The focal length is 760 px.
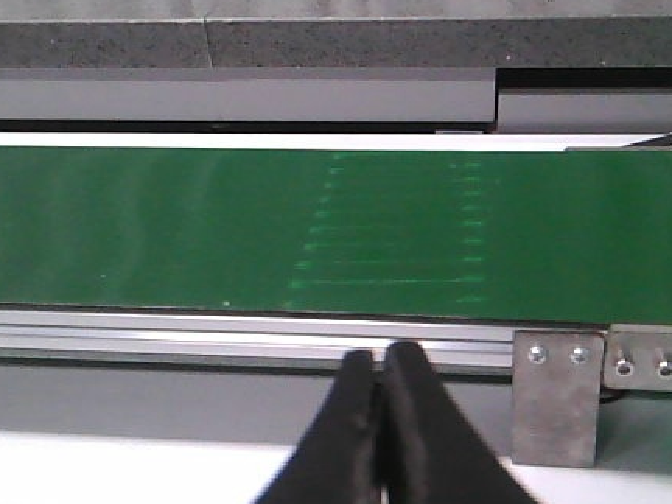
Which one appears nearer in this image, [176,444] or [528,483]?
[528,483]

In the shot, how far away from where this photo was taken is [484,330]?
291 millimetres

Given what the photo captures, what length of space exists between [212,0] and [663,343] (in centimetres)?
46.4

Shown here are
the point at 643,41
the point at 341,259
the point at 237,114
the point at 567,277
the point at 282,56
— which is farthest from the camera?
the point at 237,114

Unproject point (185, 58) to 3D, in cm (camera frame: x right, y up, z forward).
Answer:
(-11.5, 14.9, 58.7)

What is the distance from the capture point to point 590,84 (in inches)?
21.51

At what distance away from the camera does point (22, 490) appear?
340 millimetres

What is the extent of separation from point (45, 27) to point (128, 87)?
0.07m

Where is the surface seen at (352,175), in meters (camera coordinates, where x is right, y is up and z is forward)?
(0.009, 0.040, 0.398)

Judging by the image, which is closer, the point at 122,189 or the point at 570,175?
the point at 570,175

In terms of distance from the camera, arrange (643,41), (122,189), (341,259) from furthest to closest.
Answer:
(643,41) > (122,189) > (341,259)

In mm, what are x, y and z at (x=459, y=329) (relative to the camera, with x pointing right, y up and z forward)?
(48, -30, 292)

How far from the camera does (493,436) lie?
1.085 feet

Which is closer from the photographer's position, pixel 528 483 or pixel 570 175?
pixel 528 483

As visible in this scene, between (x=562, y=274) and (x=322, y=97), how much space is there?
0.33m

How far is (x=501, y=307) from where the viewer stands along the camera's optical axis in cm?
29.6

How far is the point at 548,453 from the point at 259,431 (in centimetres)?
12.8

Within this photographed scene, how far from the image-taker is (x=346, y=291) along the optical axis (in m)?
0.31

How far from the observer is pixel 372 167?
402mm

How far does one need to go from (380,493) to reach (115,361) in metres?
0.27

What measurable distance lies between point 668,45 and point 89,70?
17.44 inches

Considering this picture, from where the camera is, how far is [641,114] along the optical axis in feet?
1.80

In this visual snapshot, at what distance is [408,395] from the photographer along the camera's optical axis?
0.317ft
